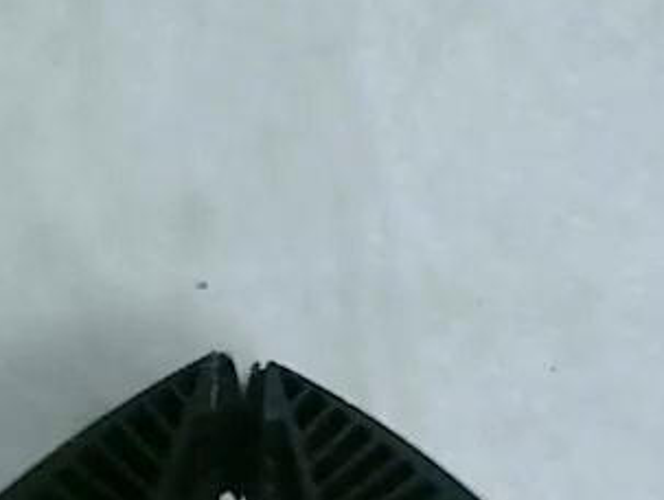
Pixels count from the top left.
[request] Depth of the spot at <548, 415> from the viewer, in cm? Roughly is fine.
[reply] 14 centimeters
[request] In this picture, how far from the camera is the spot at <115, 286>, in cm? Roughly is fine.
[reply] 13 centimeters
[request] How distant is the spot at <586, 51> from the spot at <548, 415>, in cm? Roughly is fine.
[reply] 5 centimeters
[request] what's the real distance the spot at <257, 73> to the spot at <115, 286>
Answer in cm. Roughly is fine.
[reply] 3 centimeters
[request] I want to know how far the spot at <630, 42> is from the spot at <316, 369>. Answer in cm. Roughly is fine.
[reply] 6 centimeters
[request] Find the depth of the spot at <257, 73>. Answer in cm. Roughly is fine.
[reply] 13 centimeters
[request] Need depth of the spot at <239, 75> from the camera. Answer in cm. Roughly is fine.
[reply] 13 centimeters
